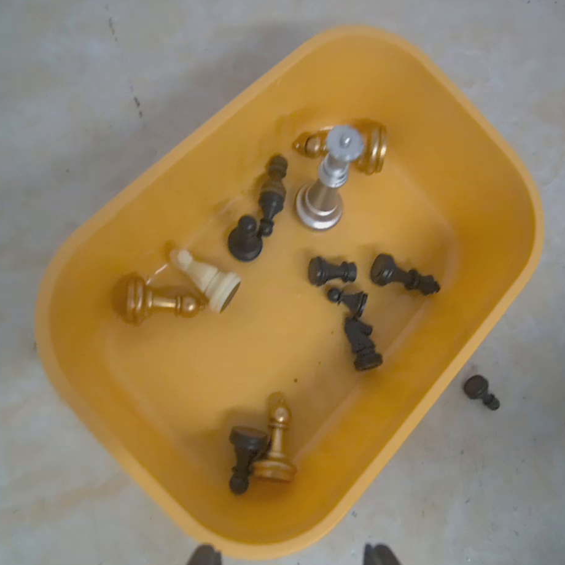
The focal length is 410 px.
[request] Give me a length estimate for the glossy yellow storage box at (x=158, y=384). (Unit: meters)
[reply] 0.242 m
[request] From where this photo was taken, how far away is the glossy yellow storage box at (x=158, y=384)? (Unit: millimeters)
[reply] 231 mm
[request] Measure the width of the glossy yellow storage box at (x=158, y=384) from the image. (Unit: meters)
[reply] 0.163 m
